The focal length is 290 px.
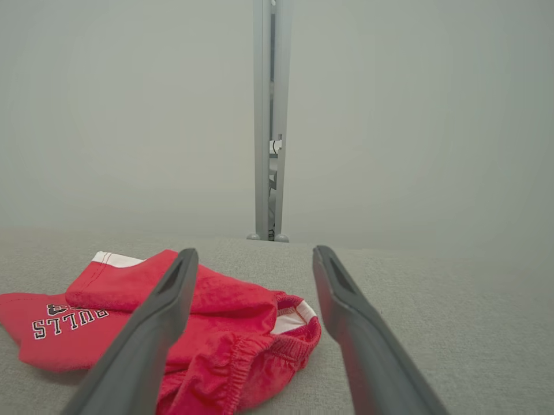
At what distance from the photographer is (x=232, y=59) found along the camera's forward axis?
1.981ft

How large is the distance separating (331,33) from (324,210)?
38.7 cm

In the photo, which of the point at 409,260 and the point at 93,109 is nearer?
the point at 409,260

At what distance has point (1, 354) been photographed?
221mm

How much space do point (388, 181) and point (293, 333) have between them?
20.75 inches

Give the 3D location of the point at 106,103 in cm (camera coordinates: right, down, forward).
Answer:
(-40.9, -25.1, 64.8)

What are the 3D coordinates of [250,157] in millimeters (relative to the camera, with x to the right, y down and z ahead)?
(-65, -120, 681)

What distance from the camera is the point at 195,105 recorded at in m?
0.643

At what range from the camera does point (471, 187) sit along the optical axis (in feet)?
2.199

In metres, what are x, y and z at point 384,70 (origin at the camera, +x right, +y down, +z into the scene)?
(0.216, -0.278, 0.596)

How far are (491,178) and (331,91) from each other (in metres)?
0.402

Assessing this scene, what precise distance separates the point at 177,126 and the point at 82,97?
0.804ft

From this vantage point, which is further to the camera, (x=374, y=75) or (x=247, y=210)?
(x=247, y=210)

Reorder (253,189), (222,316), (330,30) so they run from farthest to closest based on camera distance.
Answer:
(253,189), (330,30), (222,316)

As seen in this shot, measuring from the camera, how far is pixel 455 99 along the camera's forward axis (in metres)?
0.605

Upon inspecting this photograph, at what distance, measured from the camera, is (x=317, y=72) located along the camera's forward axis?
1.988 ft

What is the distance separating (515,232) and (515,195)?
94 millimetres

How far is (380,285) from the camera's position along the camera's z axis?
35.9 cm

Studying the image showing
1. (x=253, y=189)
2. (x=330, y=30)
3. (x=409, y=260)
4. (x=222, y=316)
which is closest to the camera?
(x=222, y=316)

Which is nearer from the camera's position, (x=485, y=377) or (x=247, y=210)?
(x=485, y=377)

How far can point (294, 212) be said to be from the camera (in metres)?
0.735

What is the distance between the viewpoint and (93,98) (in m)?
0.645

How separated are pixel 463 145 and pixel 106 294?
0.708 meters
